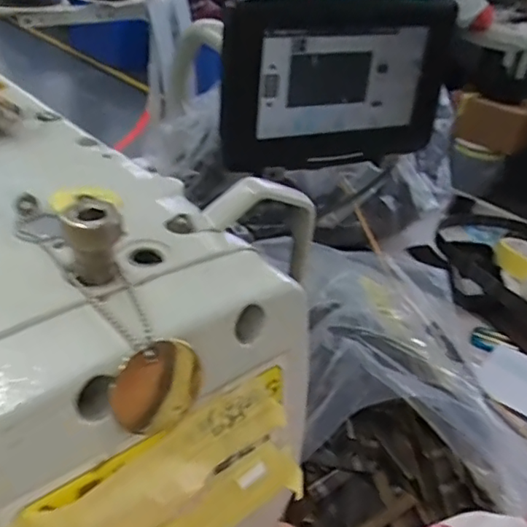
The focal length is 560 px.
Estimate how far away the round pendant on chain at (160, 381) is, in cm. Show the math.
Endpoints: (155, 341), (155, 433)
Real span ≈ 2.3 cm
Span in the image = 433 − 341 = 92 px
Depth = focal length × real span ÷ span in the image = 560 × 2.3 ÷ 92 = 14.0 cm
